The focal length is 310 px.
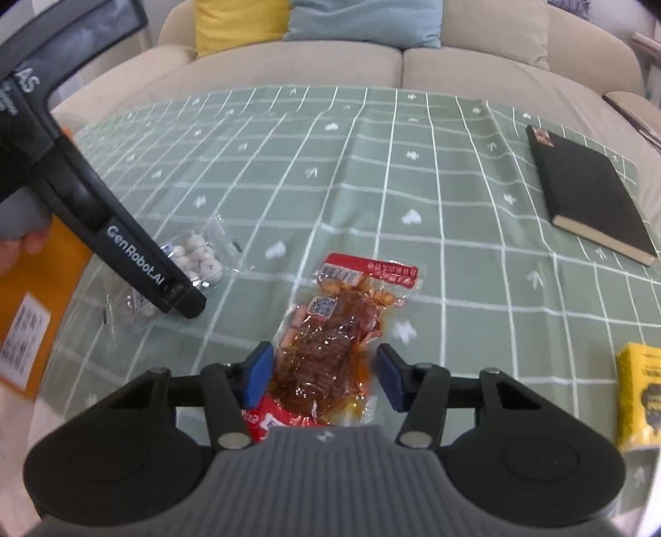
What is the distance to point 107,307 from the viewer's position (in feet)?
0.65

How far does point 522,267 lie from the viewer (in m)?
0.19

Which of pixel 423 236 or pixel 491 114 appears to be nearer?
pixel 423 236

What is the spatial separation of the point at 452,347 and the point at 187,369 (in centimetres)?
15.5

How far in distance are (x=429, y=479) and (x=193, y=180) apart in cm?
31.8

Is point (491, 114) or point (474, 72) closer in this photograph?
point (491, 114)

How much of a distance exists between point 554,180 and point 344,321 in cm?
26.4

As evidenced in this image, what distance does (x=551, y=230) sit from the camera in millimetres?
211

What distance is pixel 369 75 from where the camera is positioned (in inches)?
18.21

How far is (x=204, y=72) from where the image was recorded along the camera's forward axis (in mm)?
570

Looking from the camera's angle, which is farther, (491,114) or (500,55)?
(500,55)

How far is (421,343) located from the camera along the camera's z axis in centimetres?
16.8

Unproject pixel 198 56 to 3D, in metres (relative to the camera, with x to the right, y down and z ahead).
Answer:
(-0.443, -0.765, 0.802)

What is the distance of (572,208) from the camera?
213mm

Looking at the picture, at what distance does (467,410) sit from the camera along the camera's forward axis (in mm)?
134

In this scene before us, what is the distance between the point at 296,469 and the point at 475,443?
0.04m

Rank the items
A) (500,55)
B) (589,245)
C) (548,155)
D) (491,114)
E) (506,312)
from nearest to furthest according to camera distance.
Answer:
(506,312) < (589,245) < (548,155) < (491,114) < (500,55)

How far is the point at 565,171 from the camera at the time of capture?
0.811 ft

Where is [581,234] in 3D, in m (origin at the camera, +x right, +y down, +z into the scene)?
(0.227, -0.039, 0.205)

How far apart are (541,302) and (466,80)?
460mm

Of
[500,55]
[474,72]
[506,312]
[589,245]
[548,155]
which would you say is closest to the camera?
[506,312]

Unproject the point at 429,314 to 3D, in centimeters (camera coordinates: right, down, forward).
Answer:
(6.2, 2.2, 17.9)

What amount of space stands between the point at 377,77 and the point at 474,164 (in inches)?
12.25
